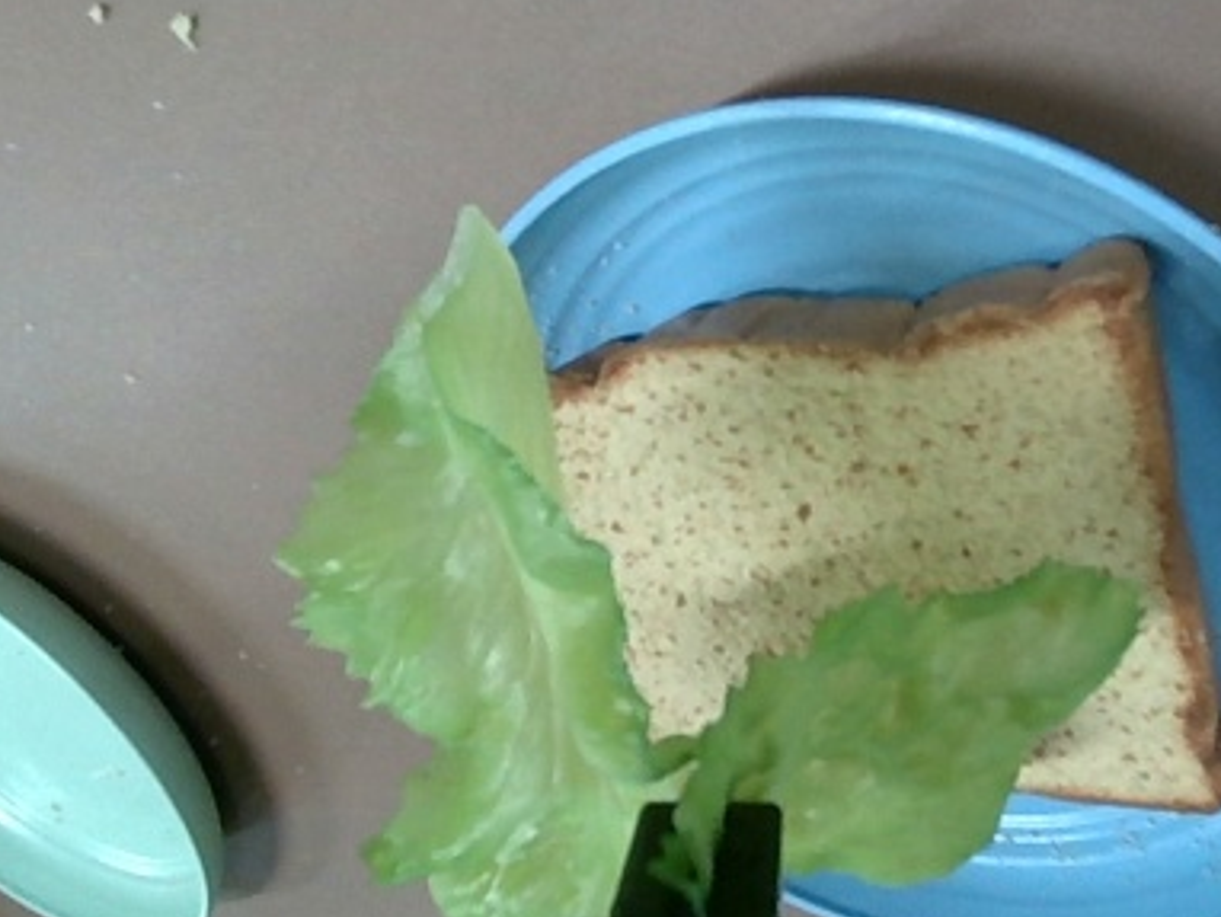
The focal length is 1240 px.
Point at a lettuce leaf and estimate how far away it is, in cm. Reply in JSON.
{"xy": [458, 592], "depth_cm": 15.6}
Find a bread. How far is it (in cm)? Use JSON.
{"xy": [778, 458], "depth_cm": 22.5}
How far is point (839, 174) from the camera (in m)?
0.21
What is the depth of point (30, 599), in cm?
39.0
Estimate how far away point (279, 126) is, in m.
0.27
